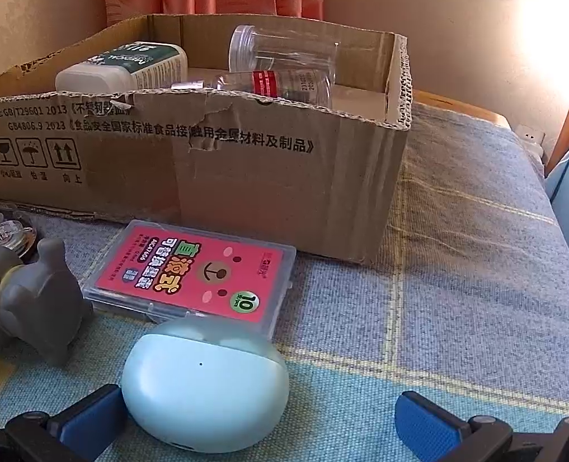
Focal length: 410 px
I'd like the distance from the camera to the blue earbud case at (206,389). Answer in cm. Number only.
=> 12.7
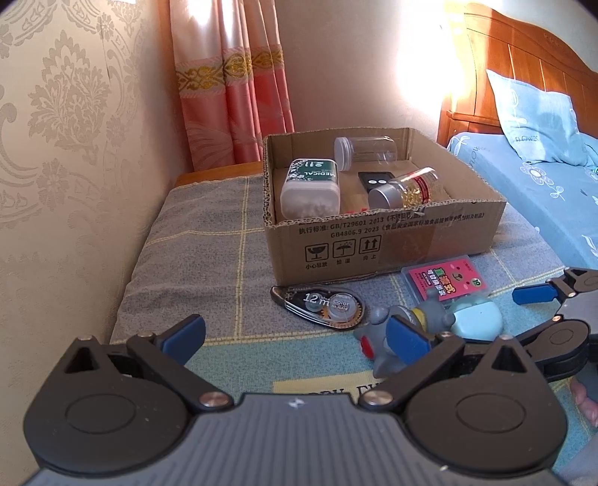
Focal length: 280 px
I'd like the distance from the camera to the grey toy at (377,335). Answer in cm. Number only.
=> 19.0
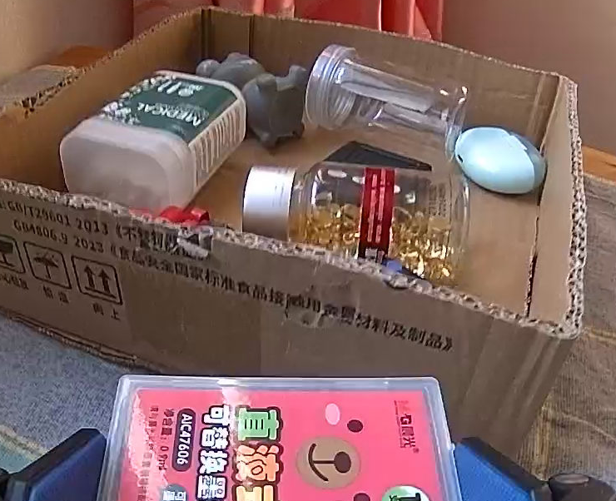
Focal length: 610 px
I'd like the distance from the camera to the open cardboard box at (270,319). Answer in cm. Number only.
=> 20.2
